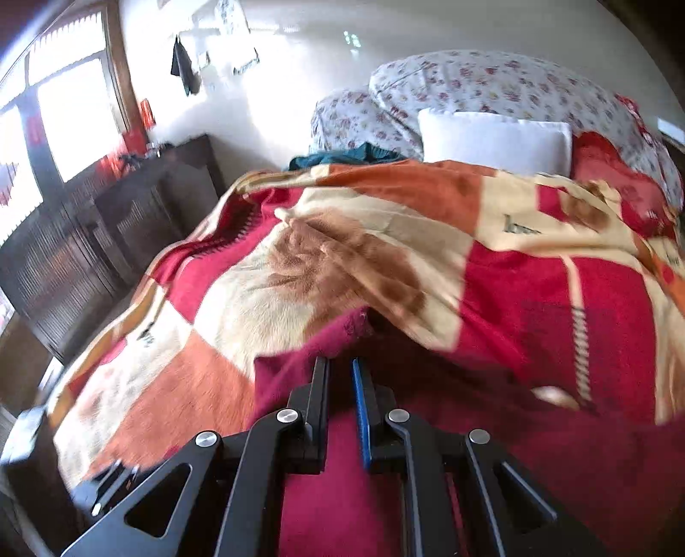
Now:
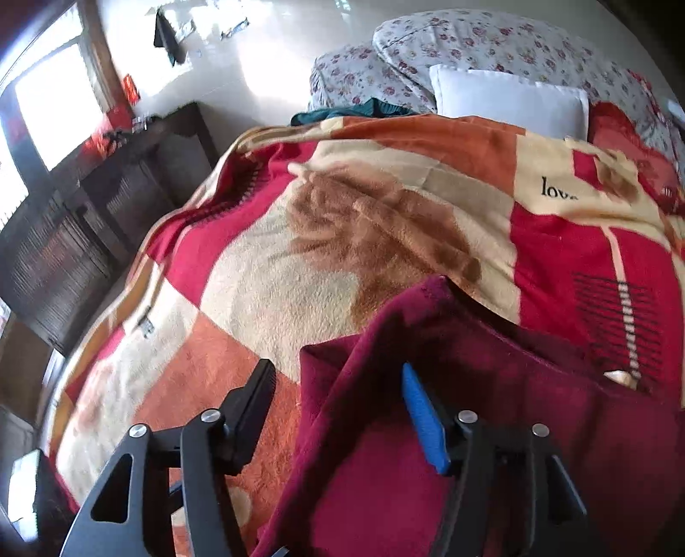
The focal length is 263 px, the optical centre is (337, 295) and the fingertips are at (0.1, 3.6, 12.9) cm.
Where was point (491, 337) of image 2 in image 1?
[409, 361]
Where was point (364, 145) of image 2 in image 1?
[341, 193]
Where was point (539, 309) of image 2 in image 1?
[479, 335]
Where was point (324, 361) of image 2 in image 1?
[270, 369]
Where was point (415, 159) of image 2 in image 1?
[383, 205]
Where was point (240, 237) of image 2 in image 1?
[230, 270]
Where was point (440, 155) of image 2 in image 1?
[409, 200]
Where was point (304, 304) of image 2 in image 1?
[269, 326]
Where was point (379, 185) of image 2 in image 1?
[345, 230]
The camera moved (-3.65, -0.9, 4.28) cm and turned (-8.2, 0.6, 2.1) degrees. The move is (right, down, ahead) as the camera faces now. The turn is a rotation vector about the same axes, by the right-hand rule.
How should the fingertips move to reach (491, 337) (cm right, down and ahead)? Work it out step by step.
Same point in image 1: (409, 361)
Lens distortion: too large to triangulate
Depth ≈ 11.5 cm
Right of the camera ≈ 7.7 cm
Down from the camera ≈ 2.1 cm
From the fingertips = (right, down, depth) - fingertips = (7.7, 2.1, 11.5) - (0.1, 3.6, 12.9) = (7.6, -1.5, -1.4) cm
If I closed now, would that point be between the fingertips? no
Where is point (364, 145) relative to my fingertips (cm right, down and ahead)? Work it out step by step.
Same point in image 1: (341, 193)
Lens distortion: too large to triangulate
Depth ≈ 27.9 cm
Right of the camera ≈ 3.2 cm
Down from the camera ≈ -18.1 cm
From the fingertips = (right, down, depth) - fingertips = (3.2, -18.1, 27.9) - (0.1, 3.6, 12.9) = (3.1, -21.7, 15.0) cm
If I closed now, would that point be between the fingertips? no
